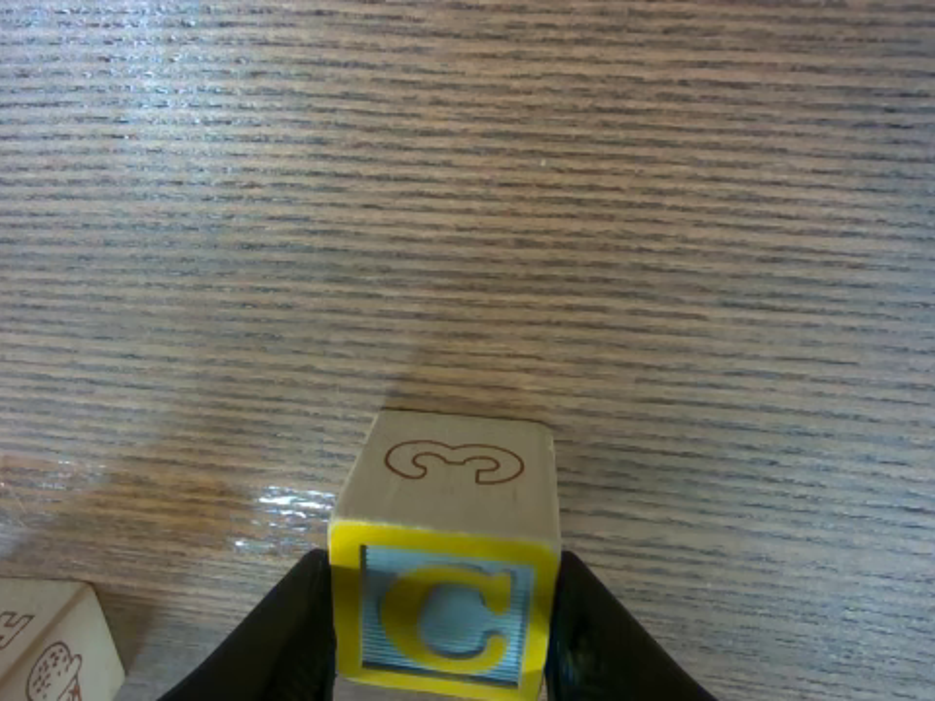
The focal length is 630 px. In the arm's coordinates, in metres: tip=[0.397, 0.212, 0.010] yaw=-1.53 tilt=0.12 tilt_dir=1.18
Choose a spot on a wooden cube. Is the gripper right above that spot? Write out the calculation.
Wooden cube: at (445, 518)
Going straight down, the gripper lands at: (440, 580)
Error right in the image ≈ 0.002 m
Error up in the image ≈ 0.017 m
Image right, in the arm's axes = (cos(yaw), sin(yaw)) = (cos(-1.53), sin(-1.53)) = (0.041, -0.999)
Image up, in the arm's axes = (-sin(yaw), cos(yaw)) = (0.999, 0.041)
Move = error right × image right + error up × image up = 0.002 × (0.041, -0.999) + 0.017 × (0.999, 0.041) = (0.017, -0.001) m
Target = tip + move = (0.397, 0.212) + (0.017, -0.001) = (0.414, 0.211) m
Length of the move = √(0.017² + (-0.001)²) = 0.017 m
Lined up (within 0.02 m)? 0.017 < 0.02, so yes
